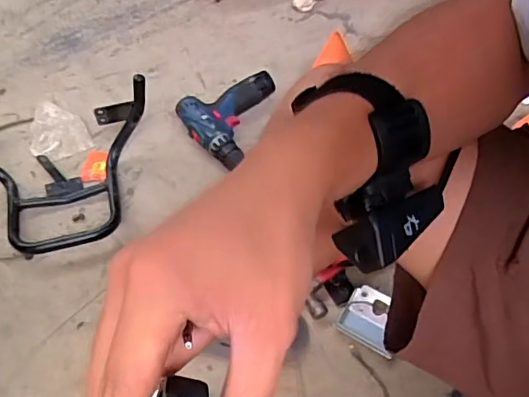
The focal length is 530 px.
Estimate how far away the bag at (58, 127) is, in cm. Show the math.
Opposite edges: (29, 138), (92, 139)
Real size ≈ 11.6 cm
Size in the image = sqrt((92 - 29)^2 + (139 - 138)^2) = 63 px
Distance = focal length * real size / size in the image = 530 * 11.6 / 63 = 97.6 cm
